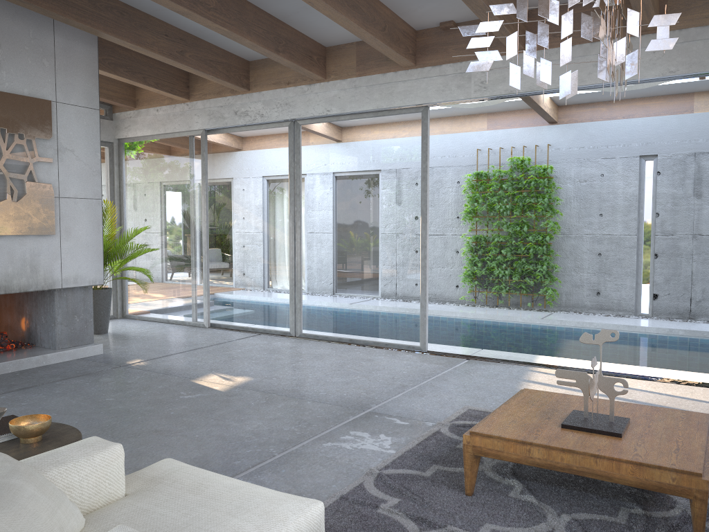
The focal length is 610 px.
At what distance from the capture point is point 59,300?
256 inches

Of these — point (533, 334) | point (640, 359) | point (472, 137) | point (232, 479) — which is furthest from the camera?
point (472, 137)

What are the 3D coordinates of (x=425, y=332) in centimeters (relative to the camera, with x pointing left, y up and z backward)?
(-80, -74, -690)

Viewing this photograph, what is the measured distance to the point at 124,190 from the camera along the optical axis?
934cm

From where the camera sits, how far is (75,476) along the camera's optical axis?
93.6 inches

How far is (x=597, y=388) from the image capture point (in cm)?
336

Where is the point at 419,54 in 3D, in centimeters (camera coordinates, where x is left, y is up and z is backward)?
(-70, 227, -658)

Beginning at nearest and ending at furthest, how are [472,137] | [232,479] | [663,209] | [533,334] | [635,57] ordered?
[635,57]
[232,479]
[533,334]
[663,209]
[472,137]

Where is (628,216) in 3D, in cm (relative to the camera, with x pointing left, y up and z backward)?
(-426, 77, -954)

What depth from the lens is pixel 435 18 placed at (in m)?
6.25

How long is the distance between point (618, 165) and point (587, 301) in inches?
86.8

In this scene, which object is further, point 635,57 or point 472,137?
point 472,137

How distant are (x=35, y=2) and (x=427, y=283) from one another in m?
4.66

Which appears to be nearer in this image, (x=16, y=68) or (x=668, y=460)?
(x=668, y=460)

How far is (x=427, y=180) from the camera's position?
679 cm

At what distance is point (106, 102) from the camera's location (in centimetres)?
923

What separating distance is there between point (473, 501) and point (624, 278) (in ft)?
24.6

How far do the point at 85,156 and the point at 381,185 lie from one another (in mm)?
3239

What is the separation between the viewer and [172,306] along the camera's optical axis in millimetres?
8931

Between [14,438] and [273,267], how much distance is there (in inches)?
207

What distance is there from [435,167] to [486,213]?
1.29 metres

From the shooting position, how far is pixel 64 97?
633cm

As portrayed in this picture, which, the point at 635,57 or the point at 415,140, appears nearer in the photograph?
the point at 635,57
